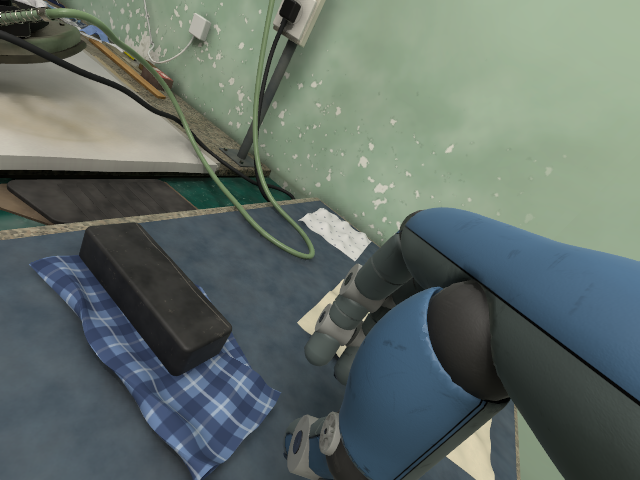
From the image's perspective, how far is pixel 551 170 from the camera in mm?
692

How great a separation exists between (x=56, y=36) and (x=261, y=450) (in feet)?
2.329

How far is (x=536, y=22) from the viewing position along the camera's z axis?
0.666 meters

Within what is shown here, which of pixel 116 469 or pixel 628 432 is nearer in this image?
pixel 628 432

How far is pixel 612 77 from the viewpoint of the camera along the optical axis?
627 mm

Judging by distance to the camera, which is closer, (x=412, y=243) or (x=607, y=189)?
(x=412, y=243)

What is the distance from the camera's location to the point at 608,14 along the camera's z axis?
616mm

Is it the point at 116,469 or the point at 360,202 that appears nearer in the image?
the point at 116,469

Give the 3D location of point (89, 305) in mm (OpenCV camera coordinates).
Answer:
(-216, 61, 321)

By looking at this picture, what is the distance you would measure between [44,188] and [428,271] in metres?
0.558

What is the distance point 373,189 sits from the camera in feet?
2.865

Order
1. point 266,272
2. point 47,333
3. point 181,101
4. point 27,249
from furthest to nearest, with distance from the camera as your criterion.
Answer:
point 181,101, point 266,272, point 27,249, point 47,333

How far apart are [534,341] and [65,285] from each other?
1.233ft

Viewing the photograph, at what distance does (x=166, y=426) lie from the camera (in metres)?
0.264

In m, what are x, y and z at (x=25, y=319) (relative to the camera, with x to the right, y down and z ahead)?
(-0.249, 0.067, 0.290)

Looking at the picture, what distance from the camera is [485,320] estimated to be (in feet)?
0.333

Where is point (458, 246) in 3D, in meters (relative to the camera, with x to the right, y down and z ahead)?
(0.053, 0.002, 0.131)

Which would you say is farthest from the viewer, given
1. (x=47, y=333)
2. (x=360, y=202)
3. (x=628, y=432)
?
(x=360, y=202)

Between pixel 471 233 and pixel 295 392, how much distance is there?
0.304 metres

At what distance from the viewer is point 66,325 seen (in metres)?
0.304

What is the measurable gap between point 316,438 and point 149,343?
0.714 ft

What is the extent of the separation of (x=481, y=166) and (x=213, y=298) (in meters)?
0.630

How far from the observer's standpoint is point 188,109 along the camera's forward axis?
3.515 ft
